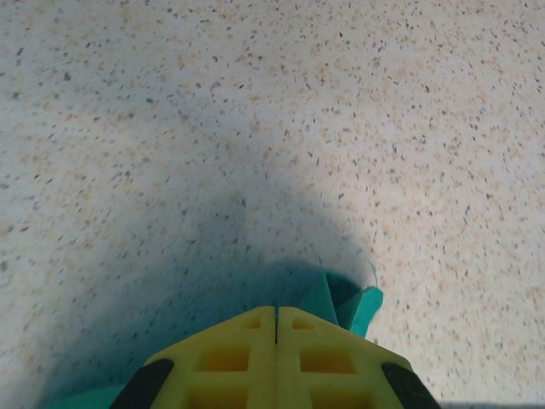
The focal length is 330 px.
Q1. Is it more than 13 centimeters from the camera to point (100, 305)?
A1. Yes.

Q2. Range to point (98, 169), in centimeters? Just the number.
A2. 18.0

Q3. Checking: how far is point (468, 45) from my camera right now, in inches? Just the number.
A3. 8.5

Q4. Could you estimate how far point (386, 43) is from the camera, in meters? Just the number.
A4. 0.207

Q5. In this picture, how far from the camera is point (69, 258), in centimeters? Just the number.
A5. 17.6

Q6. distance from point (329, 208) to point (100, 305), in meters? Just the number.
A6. 0.139

